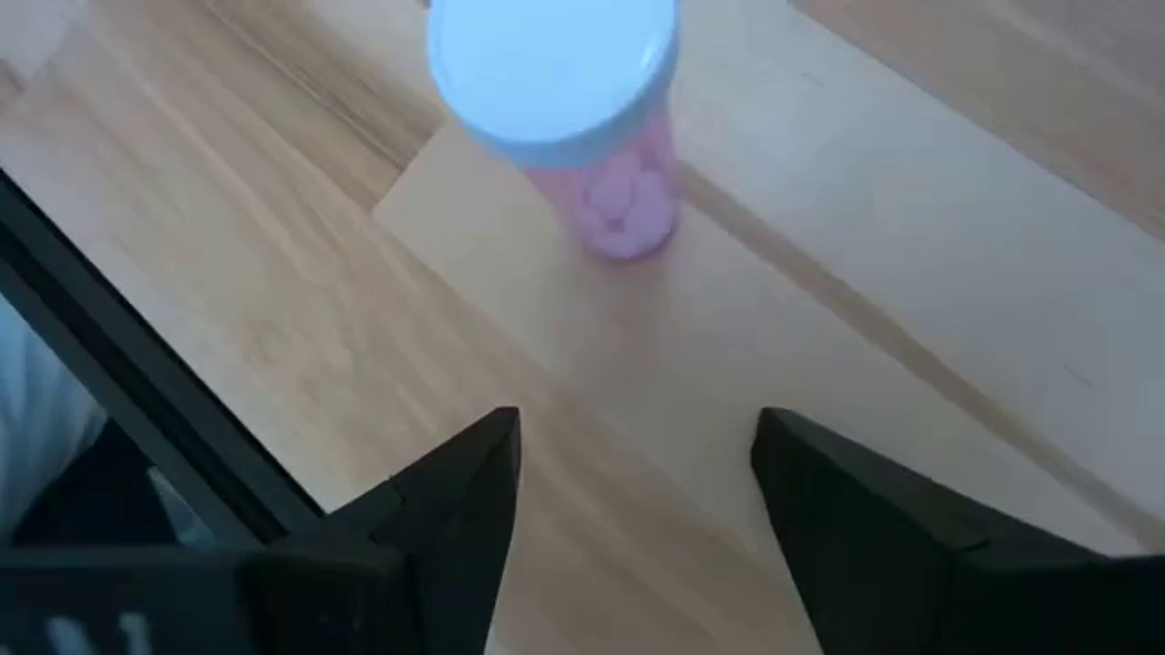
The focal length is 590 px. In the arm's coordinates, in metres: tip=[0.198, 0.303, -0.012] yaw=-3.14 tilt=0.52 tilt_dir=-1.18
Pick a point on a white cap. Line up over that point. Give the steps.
White cap: at (552, 70)
Spot straight below the gripper: (646, 428)
Gap right in the image ≈ -0.001 m
Gap up in the image ≈ 0.035 m
Image right, in the arm's axes = (cos(yaw), sin(yaw)) = (cos(-3.14), sin(-3.14)) = (-1.000, -0.002)
Image up, in the arm's axes = (-sin(yaw), cos(yaw)) = (0.002, -1.000)
Move = gap right × image right + gap up × image up = -0.001 × (-1.000, -0.002) + 0.035 × (0.002, -1.000) = (0.001, -0.035) m
Target = tip + move = (0.198, 0.303) + (0.001, -0.035) = (0.199, 0.268) m
Distance to move = √(0.001² + (-0.035)²) = 0.035 m
Lined up before the move (within 0.02 m)? 0.035 ≥ 0.02, so no
